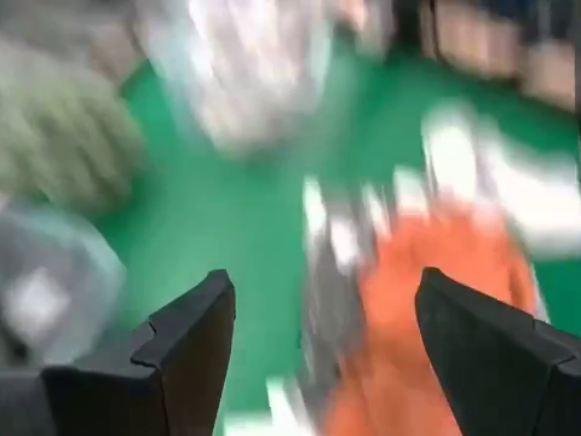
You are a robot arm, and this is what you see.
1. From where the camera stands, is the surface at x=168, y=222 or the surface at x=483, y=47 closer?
The surface at x=168, y=222.
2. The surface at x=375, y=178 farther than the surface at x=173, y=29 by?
Roughly 74 mm.
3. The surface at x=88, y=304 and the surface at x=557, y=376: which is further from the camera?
The surface at x=88, y=304.
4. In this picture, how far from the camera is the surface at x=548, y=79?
Roughly 740 mm.
